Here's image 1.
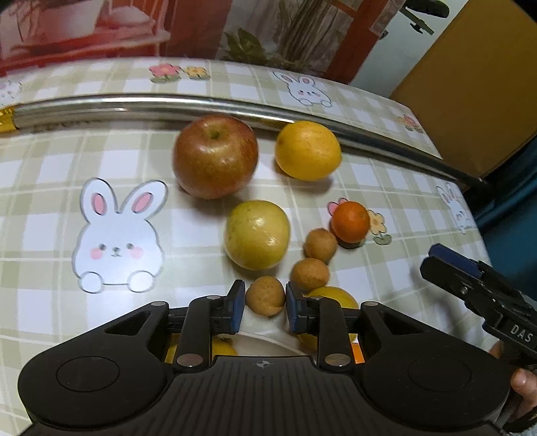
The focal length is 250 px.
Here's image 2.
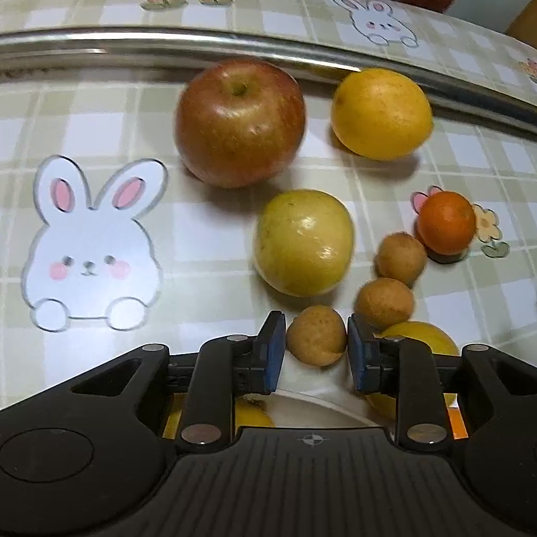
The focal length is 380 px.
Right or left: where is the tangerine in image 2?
Right
